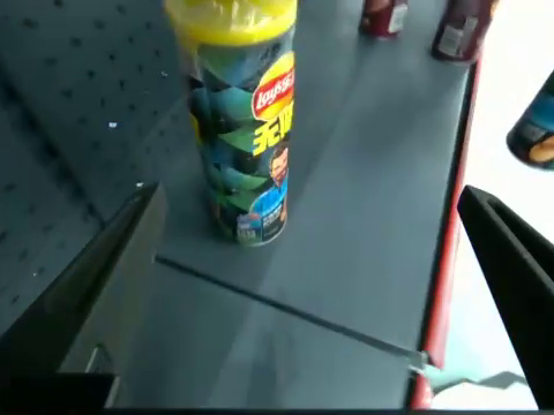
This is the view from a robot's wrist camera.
Operator: i need the depth for point x=247, y=167
a) 14.3 cm b) 26.7 cm
Robot: b) 26.7 cm
Operator: Depth estimate for point x=79, y=35, please.
a) 27.3 cm b) 157.4 cm c) 49.0 cm d) 87.8 cm
Robot: a) 27.3 cm
Operator: What's the distance from my viewpoint to point x=73, y=39?
a) 27.0 cm b) 57.7 cm
Robot: a) 27.0 cm
Operator: Point x=341, y=379 and point x=508, y=240: which of them is farther from the lens?
a) point x=508, y=240 b) point x=341, y=379
Robot: b) point x=341, y=379
Operator: From the camera, how far is point x=357, y=236?
a) 126.3 cm b) 35.2 cm c) 18.6 cm d) 66.7 cm
Robot: b) 35.2 cm
Operator: Point x=221, y=38 is how far from the camera?
a) 19.1 cm b) 11.1 cm c) 6.4 cm d) 32.8 cm
Robot: a) 19.1 cm
Operator: How far is point x=508, y=240 away from point x=79, y=35?
a) 128.7 cm b) 29.7 cm c) 14.3 cm d) 61.8 cm
Robot: b) 29.7 cm
